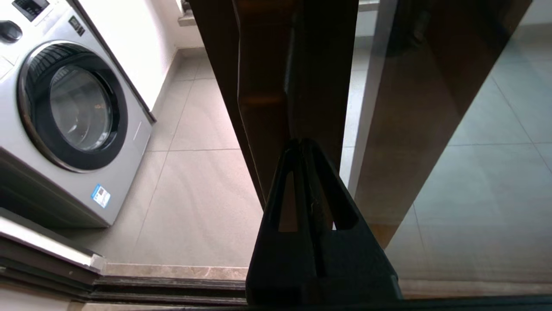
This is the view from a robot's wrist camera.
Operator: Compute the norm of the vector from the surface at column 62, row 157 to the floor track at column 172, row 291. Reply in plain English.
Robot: Close to 62.5 centimeters.
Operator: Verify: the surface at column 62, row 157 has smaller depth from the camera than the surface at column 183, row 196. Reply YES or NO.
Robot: YES
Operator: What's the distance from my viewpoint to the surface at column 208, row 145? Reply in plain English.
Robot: It's roughly 144.2 centimeters from the lens.
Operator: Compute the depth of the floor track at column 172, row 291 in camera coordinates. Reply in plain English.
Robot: It's 105.0 centimeters away.
